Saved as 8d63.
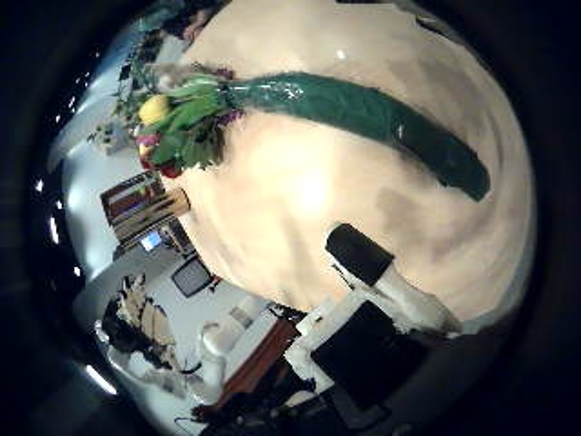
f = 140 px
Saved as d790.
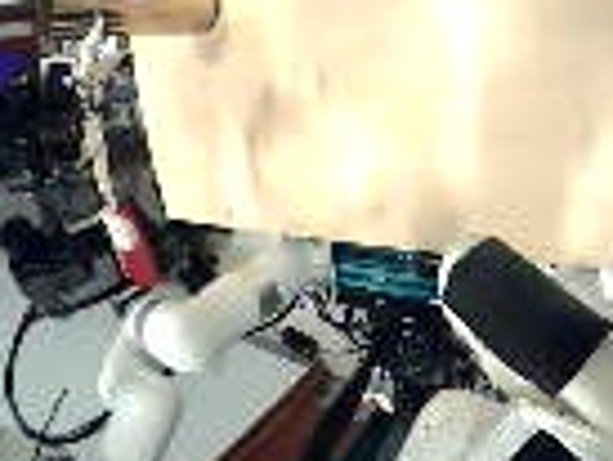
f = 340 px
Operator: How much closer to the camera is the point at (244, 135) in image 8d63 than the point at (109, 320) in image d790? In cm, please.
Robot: 192.0 cm
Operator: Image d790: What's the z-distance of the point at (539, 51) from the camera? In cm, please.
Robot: 26.6 cm
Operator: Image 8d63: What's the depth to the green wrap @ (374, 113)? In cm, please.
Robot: 6.5 cm
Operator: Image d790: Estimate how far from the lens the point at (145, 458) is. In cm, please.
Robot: 41.4 cm
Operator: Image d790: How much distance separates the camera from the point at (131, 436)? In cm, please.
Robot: 41.5 cm
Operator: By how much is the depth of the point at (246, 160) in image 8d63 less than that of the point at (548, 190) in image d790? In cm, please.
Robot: 11.8 cm
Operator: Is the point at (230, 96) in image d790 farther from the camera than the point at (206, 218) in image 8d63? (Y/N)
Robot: Y
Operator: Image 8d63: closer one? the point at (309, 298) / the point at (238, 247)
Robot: the point at (309, 298)
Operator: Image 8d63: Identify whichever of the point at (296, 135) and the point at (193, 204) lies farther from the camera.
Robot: the point at (193, 204)
